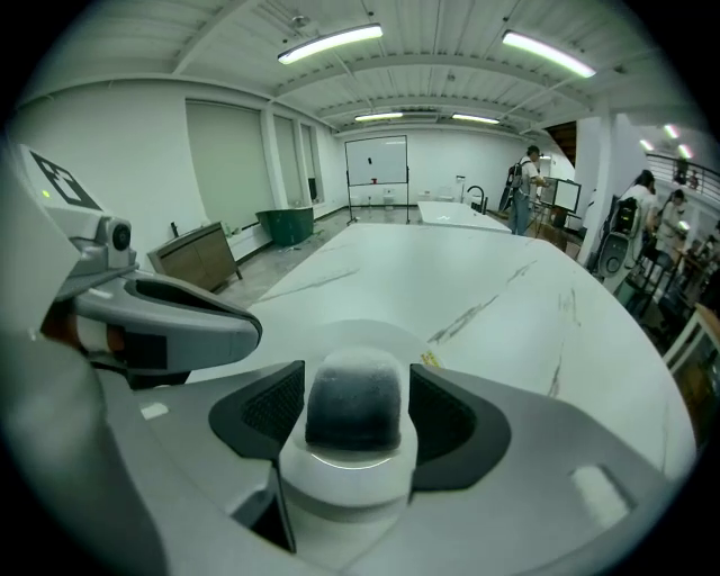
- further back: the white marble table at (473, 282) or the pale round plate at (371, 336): The white marble table
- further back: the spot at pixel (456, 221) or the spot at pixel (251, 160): The spot at pixel (251, 160)
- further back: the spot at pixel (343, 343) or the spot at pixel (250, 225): The spot at pixel (250, 225)
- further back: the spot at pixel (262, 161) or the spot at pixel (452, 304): The spot at pixel (262, 161)
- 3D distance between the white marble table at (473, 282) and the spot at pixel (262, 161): 3.8 m
